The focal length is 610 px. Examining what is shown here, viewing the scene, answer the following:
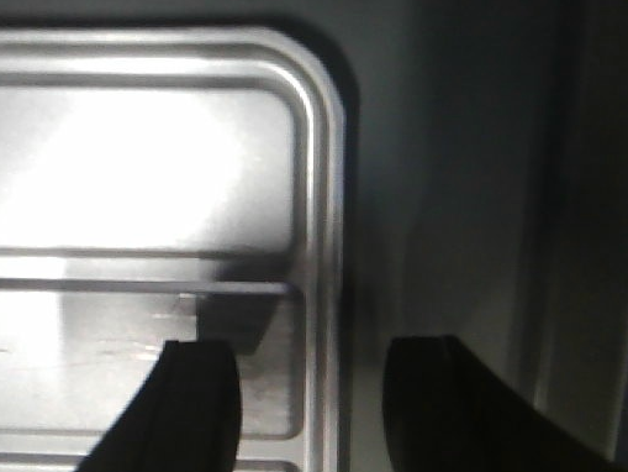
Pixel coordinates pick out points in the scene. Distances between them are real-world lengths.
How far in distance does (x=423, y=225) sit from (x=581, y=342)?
0.042m

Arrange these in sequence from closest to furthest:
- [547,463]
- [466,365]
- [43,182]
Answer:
1. [547,463]
2. [466,365]
3. [43,182]

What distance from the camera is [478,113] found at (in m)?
0.122

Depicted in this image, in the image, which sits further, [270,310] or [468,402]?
[270,310]

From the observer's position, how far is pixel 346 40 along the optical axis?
11.8 centimetres

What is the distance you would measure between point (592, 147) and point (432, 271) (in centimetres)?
4.0

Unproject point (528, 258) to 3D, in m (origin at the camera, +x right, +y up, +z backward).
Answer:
(0.046, -0.005, -0.132)

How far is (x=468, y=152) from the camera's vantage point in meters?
0.125

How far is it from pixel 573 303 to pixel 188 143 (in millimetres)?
87

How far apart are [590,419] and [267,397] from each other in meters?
0.070

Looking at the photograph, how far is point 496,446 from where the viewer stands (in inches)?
3.14

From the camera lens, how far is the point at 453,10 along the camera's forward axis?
4.57 inches

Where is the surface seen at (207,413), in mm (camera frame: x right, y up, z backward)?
(-16, -26, -92)

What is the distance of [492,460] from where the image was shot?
0.258ft

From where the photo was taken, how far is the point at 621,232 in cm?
12.7

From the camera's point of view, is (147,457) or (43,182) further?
(43,182)

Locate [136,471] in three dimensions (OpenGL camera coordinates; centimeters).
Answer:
(-2.3, -3.0, -7.9)

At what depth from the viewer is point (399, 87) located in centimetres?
12.0

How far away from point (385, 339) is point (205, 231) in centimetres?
4.6

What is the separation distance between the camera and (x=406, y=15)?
0.382 feet

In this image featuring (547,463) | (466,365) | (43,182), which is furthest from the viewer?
(43,182)

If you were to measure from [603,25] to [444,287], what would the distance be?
0.060 meters
